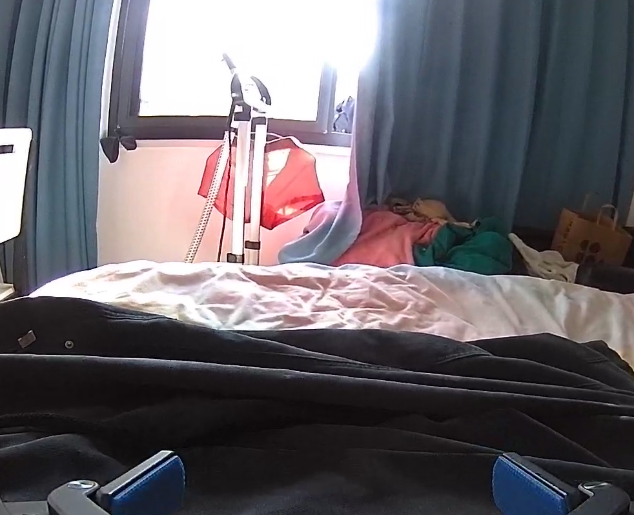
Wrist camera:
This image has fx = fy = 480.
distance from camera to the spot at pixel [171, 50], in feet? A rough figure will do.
6 ft, roughly.

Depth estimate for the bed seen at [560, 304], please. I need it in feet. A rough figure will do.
The camera is 3 ft from the bed seen at [560, 304].

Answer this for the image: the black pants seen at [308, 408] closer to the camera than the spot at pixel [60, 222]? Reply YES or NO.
YES

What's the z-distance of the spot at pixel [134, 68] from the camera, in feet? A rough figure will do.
Around 6 ft.

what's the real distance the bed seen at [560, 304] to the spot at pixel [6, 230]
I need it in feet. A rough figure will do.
Approximately 5 ft.

